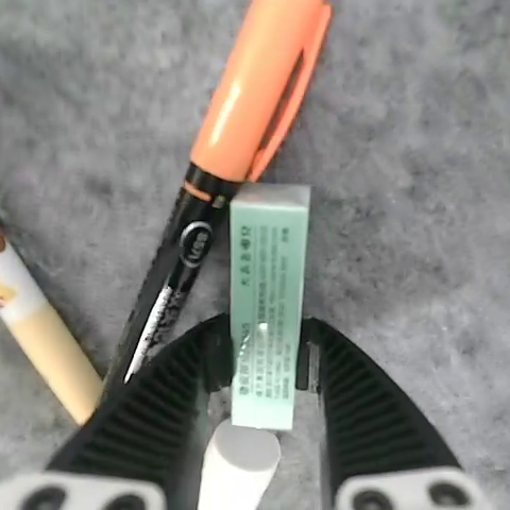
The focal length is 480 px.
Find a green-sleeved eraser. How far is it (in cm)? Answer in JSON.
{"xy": [267, 267], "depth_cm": 10.9}
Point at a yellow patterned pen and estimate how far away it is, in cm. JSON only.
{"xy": [11, 308], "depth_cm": 12.1}
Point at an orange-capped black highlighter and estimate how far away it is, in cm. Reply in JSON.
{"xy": [260, 80], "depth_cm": 9.6}
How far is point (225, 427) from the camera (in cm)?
13.7
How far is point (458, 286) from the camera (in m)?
0.121
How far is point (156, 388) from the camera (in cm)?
9.8
